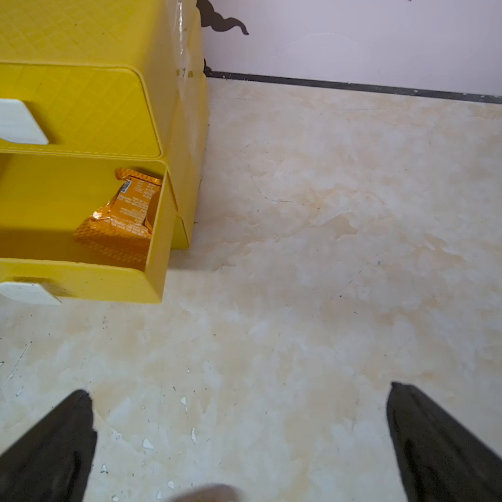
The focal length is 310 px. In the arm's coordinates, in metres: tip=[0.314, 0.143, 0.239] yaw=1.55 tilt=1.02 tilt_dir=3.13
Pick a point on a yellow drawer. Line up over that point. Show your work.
Yellow drawer: at (65, 35)
Where the gripper would land: (247, 425)
Offset right in the picture ≈ -0.112 m
Offset up in the picture ≈ 0.189 m
Picture right, in the arm's axes = (cos(yaw), sin(yaw)) = (cos(1.55), sin(1.55)) = (0.021, 1.000)
Picture up, in the arm's axes = (-sin(yaw), cos(yaw)) = (-1.000, 0.021)
Move = offset right · picture right + offset up · picture up = -0.112 · (0.021, 1.000) + 0.189 · (-1.000, 0.021) = (-0.191, -0.108) m
New position = tip + move = (0.314, 0.143) + (-0.191, -0.108) = (0.123, 0.035) m
Length of the move = √((-0.191)² + (-0.108)²) = 0.219 m
Lined up before moving (within 0.02 m)? 0.219 ≥ 0.02, so no
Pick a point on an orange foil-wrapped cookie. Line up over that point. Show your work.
Orange foil-wrapped cookie: at (115, 231)
Where the gripper would land: (247, 425)
Offset right in the picture ≈ -0.116 m
Offset up in the picture ≈ 0.135 m
Picture right, in the arm's axes = (cos(yaw), sin(yaw)) = (cos(1.55), sin(1.55)) = (0.021, 1.000)
Picture up, in the arm's axes = (-sin(yaw), cos(yaw)) = (-1.000, 0.021)
Move = offset right · picture right + offset up · picture up = -0.116 · (0.021, 1.000) + 0.135 · (-1.000, 0.021) = (-0.137, -0.113) m
New position = tip + move = (0.314, 0.143) + (-0.137, -0.113) = (0.177, 0.030) m
Length of the move = √((-0.137)² + (-0.113)²) = 0.178 m
Lined up before moving (within 0.02 m)? 0.178 ≥ 0.02, so no
